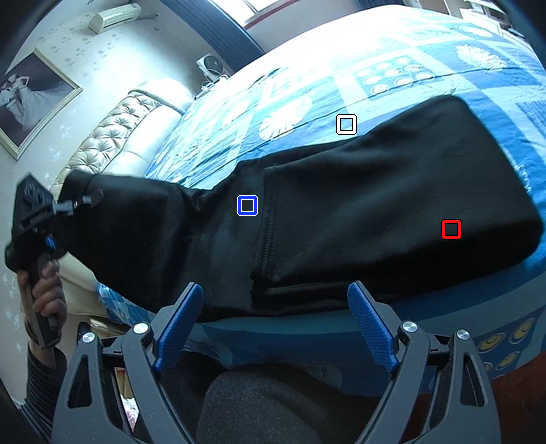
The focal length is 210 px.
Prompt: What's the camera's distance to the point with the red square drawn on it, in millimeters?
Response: Roughly 88mm.

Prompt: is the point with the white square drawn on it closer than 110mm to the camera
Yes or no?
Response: no

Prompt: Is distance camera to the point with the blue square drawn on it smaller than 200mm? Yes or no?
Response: no

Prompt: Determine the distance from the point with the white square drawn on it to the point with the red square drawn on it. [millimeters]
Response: That's roughly 212mm.

